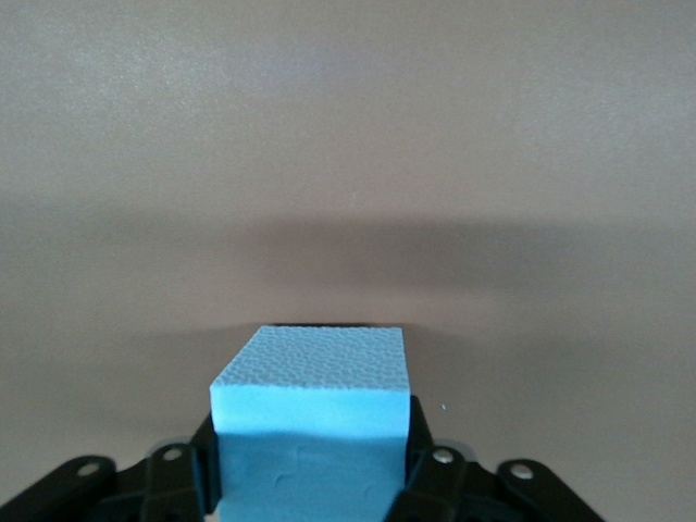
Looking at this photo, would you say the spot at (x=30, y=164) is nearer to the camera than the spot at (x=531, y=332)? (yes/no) Yes.
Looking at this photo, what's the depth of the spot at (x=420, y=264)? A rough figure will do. 0.18 m.
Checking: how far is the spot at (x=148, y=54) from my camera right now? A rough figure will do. 0.16 m.
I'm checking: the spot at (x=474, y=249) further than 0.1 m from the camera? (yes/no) Yes.
